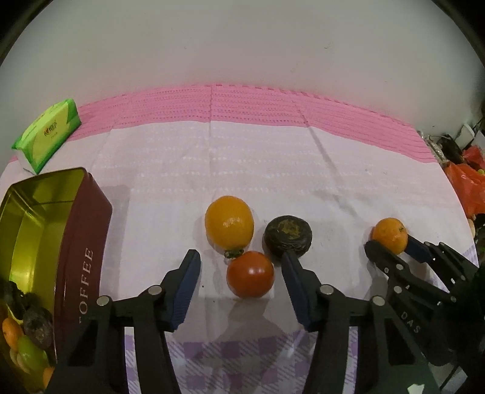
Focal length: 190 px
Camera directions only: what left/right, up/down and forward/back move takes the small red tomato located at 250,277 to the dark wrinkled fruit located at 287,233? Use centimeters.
right by 2.8 cm, then up by 2.3 cm, then forward by 2.4 cm
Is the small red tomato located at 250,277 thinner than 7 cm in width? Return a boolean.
true
